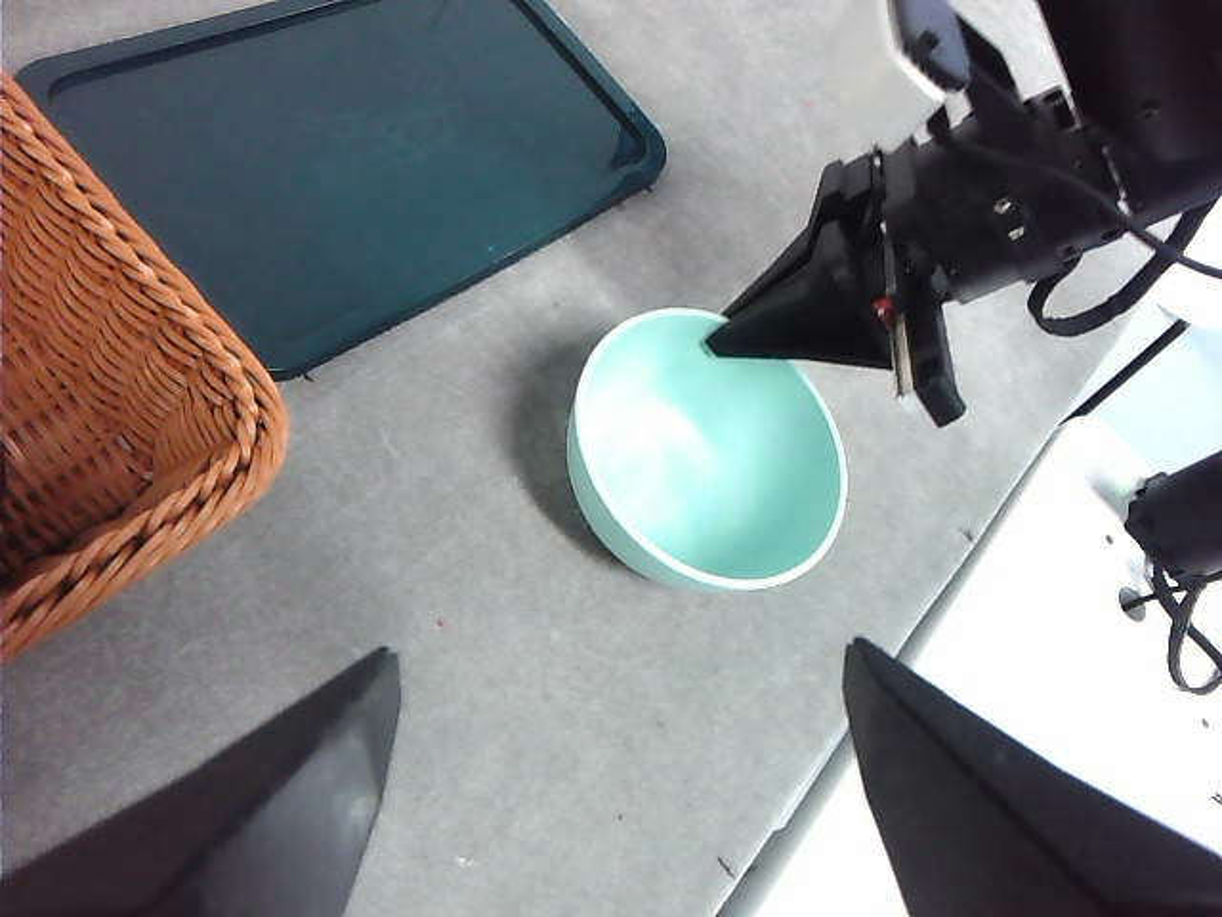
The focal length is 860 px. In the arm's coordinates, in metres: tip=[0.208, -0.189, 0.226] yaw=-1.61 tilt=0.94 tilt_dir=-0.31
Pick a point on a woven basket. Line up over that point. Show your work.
Woven basket: pixel (142, 419)
Where the gripper would land: (418, 847)
Error right in the image ≈ -0.111 m
Error up in the image ≈ 0.122 m
Image right, in the arm's axes = (cos(yaw), sin(yaw)) = (cos(-1.61), sin(-1.61)) = (-0.039, -0.999)
Image up, in the arm's axes = (-sin(yaw), cos(yaw)) = (0.999, -0.039)
Move = error right · image right + error up · image up = -0.111 · (-0.039, -0.999) + 0.122 · (0.999, -0.039) = (0.126, 0.106) m
Target = tip + move = (0.208, -0.189) + (0.126, 0.106) = (0.334, -0.083) m
Length of the move = √(0.126² + 0.106²) = 0.165 m
Lined up already (within 0.02 m)? 0.165 ≥ 0.02, so no
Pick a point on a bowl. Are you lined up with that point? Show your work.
Bowl: pixel (707, 459)
Where the gripper would land: (418, 847)
Error right in the image ≈ 0.111 m
Error up in the image ≈ 0.168 m
Image right, in the arm's axes = (cos(yaw), sin(yaw)) = (cos(-1.61), sin(-1.61)) = (-0.039, -0.999)
Image up, in the arm's axes = (-sin(yaw), cos(yaw)) = (0.999, -0.039)
Move = error right · image right + error up · image up = 0.111 · (-0.039, -0.999) + 0.168 · (0.999, -0.039) = (0.164, -0.117) m
Target = tip + move = (0.208, -0.189) + (0.164, -0.117) = (0.372, -0.306) m
Length of the move = √(0.164² + (-0.117)²) = 0.201 m
Lined up (within 0.02 m)? 0.201 ≥ 0.02, so no
